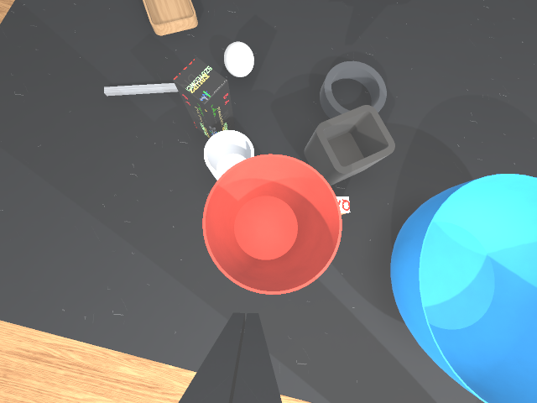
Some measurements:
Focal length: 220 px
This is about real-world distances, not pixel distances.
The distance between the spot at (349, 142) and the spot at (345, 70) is 4.5 inches.
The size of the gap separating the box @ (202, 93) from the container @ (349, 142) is 4.4 inches.
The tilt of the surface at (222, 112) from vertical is 0°.
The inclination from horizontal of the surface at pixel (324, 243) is 86°.
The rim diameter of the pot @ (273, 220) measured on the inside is 4.9 inches.
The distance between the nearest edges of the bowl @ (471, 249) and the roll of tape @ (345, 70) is 5.6 inches.
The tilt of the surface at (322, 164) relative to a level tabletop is 90°.
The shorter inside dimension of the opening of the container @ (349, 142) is 2.1 inches.
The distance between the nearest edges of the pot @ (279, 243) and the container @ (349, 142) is 1.6 inches.
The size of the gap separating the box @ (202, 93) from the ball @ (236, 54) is 2.3 inches.
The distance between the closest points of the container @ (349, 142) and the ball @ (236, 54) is 5.5 inches.
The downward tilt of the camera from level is 79°.
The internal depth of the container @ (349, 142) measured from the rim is 2.3 inches.
